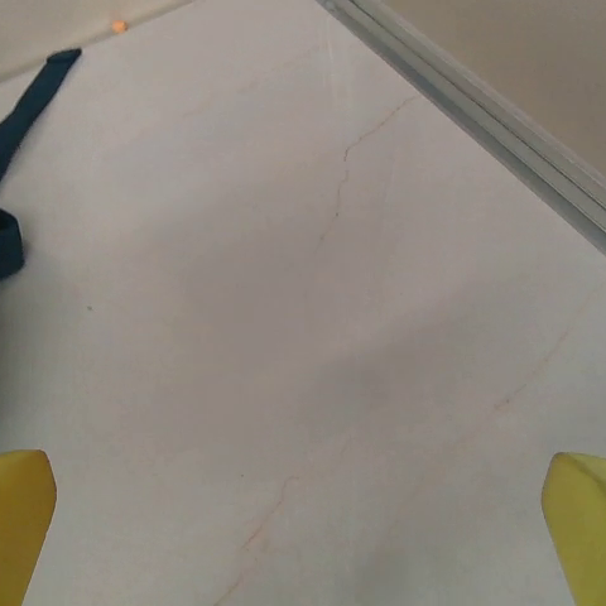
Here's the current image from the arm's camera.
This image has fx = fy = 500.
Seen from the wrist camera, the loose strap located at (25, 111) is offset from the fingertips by 19 cm left.
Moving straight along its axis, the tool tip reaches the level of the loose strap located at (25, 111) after 30 cm.
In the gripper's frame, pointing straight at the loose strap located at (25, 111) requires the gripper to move up.
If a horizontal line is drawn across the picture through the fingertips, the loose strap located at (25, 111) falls above it.
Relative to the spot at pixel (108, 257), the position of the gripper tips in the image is lower.
